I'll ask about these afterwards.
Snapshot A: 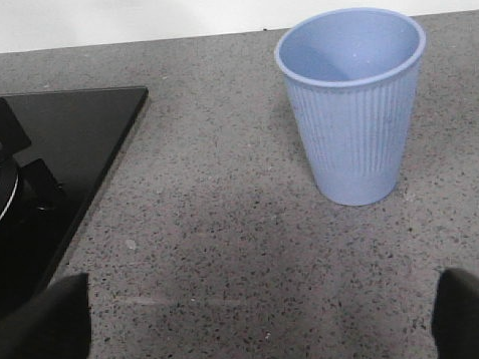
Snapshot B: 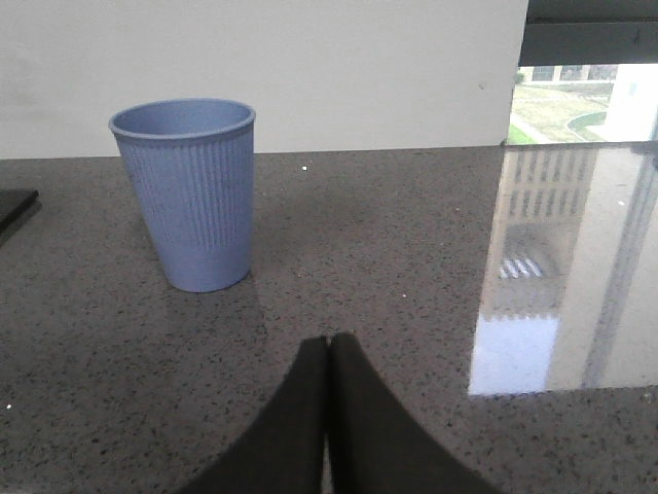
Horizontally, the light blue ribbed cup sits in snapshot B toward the left.
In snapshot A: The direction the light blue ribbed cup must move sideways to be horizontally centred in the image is left.
